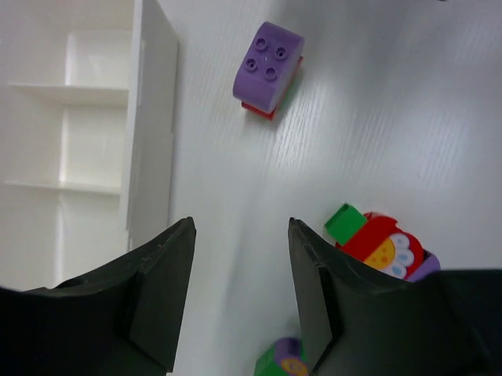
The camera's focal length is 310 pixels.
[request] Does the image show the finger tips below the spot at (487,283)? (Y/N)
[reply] N.
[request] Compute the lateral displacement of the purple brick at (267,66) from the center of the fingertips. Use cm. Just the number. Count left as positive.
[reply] -2
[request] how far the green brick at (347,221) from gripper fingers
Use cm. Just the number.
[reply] 14
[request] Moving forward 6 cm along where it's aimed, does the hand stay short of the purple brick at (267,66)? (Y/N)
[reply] Y.
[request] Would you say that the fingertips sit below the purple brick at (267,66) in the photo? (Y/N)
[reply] Y.
